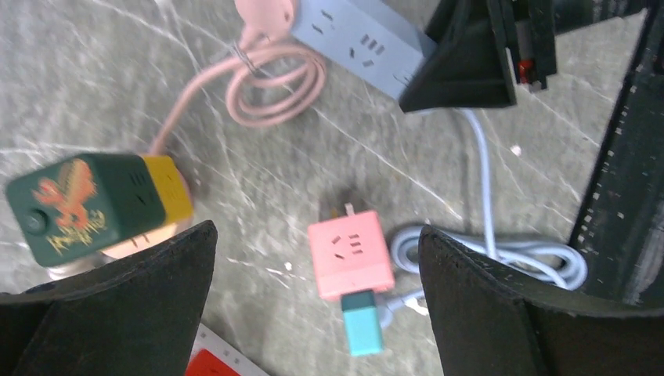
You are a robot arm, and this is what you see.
(1) Cropping in from just one edge, from which edge, bottom or top, would the grey-blue power strip survive longer than the pink socket cube at (347,239)?
(A) top
(B) bottom
Solution: (B)
(2) Trimming the image upward from its lower edge, which of the pink socket cube at (347,239) or the grey-blue power strip is the first to be trimmed off?
(A) the grey-blue power strip
(B) the pink socket cube
Solution: (B)
